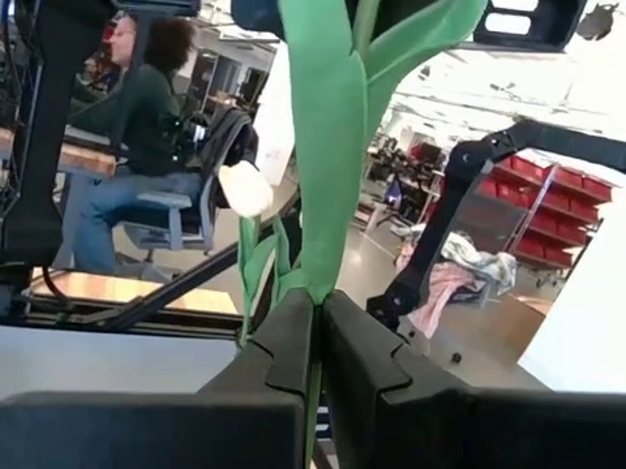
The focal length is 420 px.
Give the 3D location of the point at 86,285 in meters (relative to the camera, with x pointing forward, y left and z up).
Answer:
(0.635, 0.356, -0.081)

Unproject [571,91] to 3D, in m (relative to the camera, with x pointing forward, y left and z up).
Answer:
(3.990, -2.321, 1.286)

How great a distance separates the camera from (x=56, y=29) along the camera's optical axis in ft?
1.274

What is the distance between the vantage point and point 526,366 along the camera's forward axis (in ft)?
11.083

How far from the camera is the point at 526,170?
13.860 ft

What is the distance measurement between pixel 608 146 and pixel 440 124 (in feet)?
14.726

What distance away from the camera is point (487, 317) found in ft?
12.698

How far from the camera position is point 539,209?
4.344 metres

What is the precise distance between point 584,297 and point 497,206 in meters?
0.942

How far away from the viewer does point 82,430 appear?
0.033 m

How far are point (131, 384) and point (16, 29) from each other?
0.400 meters

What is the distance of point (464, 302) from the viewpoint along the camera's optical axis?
302.8cm

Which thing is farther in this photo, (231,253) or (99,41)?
(231,253)

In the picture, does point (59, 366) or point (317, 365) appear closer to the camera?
point (317, 365)

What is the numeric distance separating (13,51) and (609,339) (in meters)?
3.577

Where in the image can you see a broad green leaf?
[330, 143]

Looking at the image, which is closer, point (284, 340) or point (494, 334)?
point (284, 340)

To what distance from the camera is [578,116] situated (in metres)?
3.951
